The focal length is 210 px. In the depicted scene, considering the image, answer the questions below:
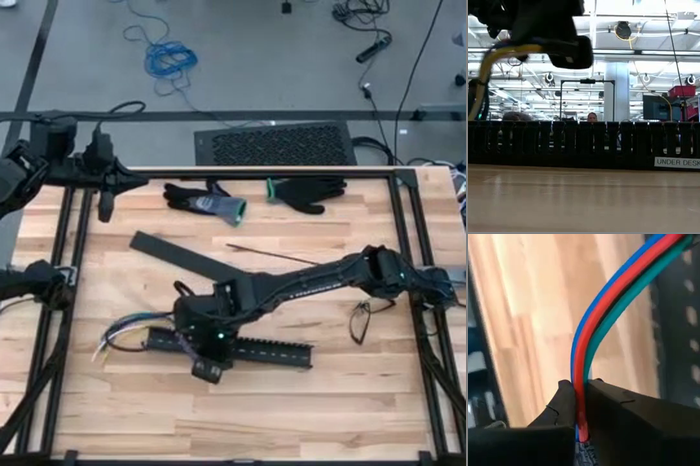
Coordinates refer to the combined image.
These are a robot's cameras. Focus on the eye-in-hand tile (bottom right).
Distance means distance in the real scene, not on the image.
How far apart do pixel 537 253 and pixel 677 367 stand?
0.634 ft

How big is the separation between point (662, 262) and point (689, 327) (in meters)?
0.125

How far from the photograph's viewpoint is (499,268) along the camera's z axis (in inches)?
10.46

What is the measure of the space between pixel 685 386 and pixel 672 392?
1.2 centimetres

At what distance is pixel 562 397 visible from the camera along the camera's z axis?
8.1 cm

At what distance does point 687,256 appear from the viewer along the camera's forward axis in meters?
0.183

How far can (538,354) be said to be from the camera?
25.8cm

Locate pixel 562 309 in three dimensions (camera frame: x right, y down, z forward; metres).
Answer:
(-0.025, -0.046, 0.237)

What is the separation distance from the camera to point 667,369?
0.201 metres

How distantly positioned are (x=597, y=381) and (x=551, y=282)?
0.569 ft

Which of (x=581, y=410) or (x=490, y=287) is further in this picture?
(x=490, y=287)

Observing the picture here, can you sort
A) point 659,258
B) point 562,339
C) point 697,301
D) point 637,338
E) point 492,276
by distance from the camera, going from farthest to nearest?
point 492,276 → point 562,339 → point 637,338 → point 697,301 → point 659,258

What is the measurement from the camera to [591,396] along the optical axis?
0.088 m

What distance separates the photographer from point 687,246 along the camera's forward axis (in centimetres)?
7.9

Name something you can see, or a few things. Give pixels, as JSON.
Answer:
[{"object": "strands", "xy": [622, 292]}]

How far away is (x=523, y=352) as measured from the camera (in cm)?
26.7

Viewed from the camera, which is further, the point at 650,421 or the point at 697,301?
the point at 697,301

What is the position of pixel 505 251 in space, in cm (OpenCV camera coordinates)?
(-10.0, -12.7, 25.8)
